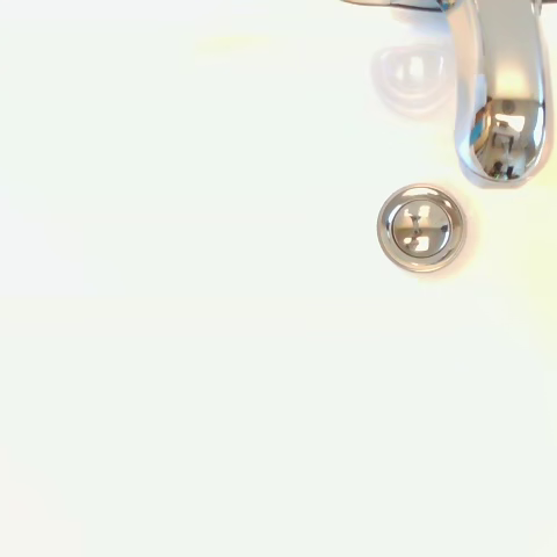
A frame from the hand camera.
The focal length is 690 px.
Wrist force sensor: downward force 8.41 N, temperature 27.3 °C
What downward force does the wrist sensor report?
The wrist sensor reports a downward force of 8.41 N.
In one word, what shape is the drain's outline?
Round
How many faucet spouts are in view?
Just one
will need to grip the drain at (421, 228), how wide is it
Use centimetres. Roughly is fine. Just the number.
6
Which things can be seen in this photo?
A faucet, a drain and a white sink
